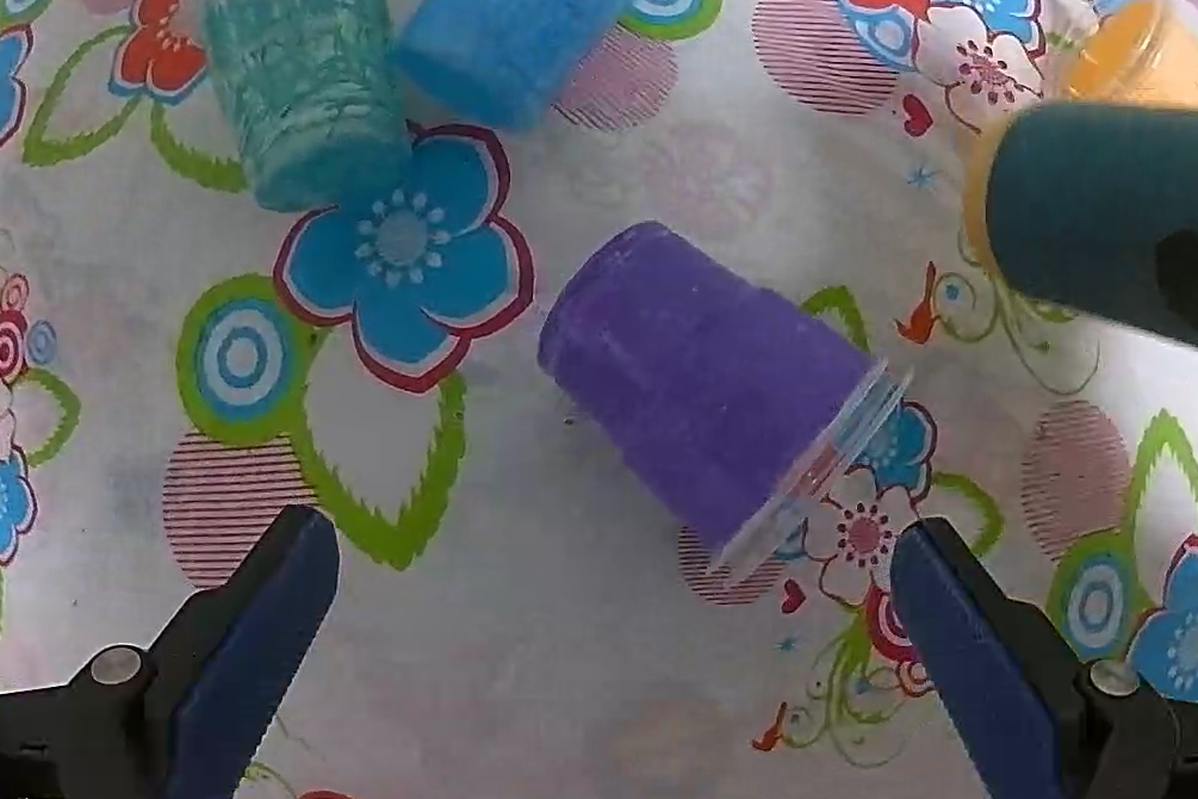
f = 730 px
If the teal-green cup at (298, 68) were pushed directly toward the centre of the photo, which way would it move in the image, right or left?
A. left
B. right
B. right
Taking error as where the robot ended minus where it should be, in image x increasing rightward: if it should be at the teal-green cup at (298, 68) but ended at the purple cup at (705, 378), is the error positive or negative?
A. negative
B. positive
B. positive
